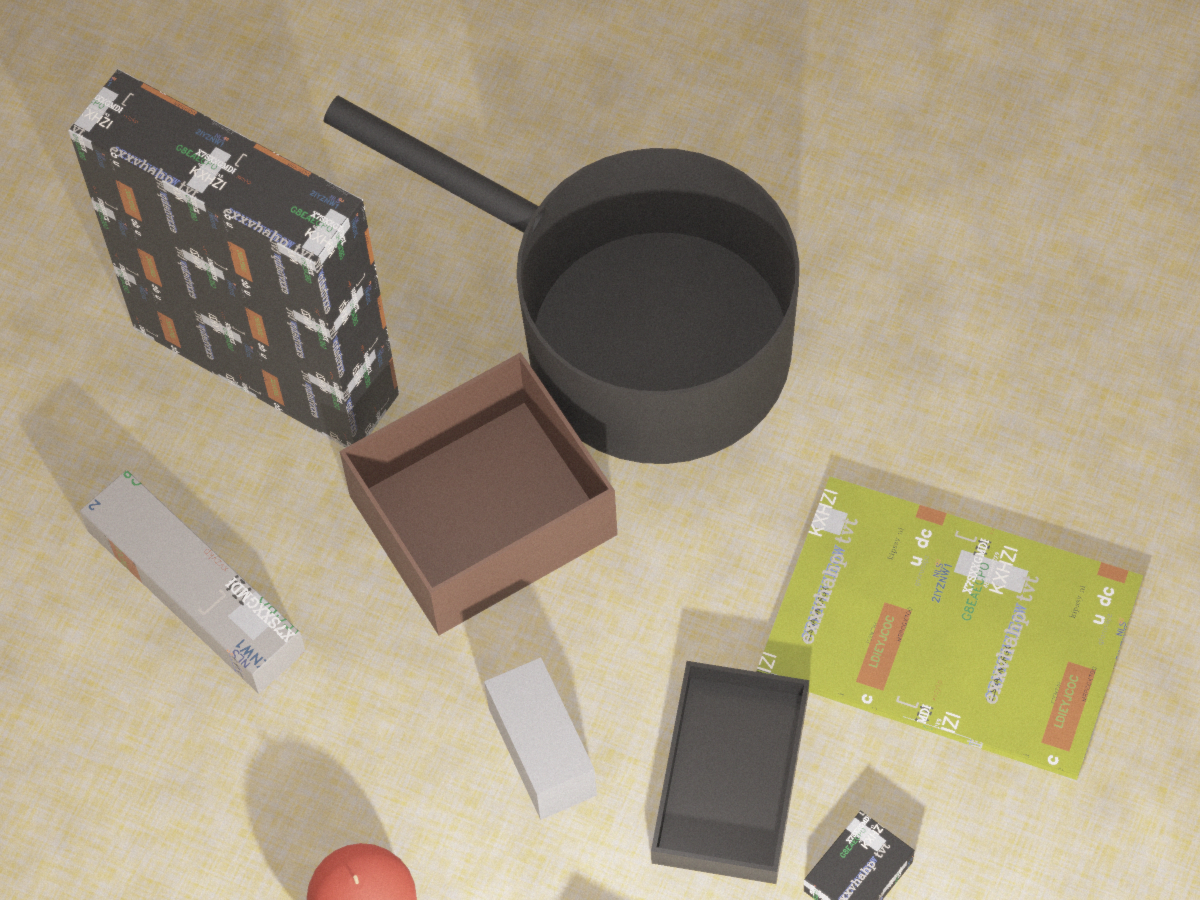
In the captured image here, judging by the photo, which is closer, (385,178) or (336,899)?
(336,899)

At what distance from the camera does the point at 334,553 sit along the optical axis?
2.356 metres

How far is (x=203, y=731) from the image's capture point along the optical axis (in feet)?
7.542

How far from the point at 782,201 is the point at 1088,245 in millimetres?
230

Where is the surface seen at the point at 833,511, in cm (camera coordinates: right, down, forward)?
(16.7, 4.4, 234.8)

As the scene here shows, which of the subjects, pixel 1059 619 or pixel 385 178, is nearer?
pixel 1059 619

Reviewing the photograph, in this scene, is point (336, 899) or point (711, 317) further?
point (711, 317)

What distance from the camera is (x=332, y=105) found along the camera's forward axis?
7.718ft

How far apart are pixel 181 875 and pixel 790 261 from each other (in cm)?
60.7

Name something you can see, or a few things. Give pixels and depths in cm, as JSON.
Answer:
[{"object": "block", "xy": [541, 738], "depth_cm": 223.4}, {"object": "bin", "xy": [480, 493], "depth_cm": 237.0}]

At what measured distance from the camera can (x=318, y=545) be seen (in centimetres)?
235.9

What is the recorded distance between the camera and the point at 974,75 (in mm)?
2518

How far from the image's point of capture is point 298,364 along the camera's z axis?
2.307 meters

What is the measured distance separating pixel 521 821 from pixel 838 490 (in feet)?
1.091

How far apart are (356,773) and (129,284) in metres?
0.393

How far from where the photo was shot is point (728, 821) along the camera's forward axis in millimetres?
2254

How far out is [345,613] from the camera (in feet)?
7.661

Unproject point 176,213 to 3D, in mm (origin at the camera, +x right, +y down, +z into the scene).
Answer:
(-284, -158, 2204)
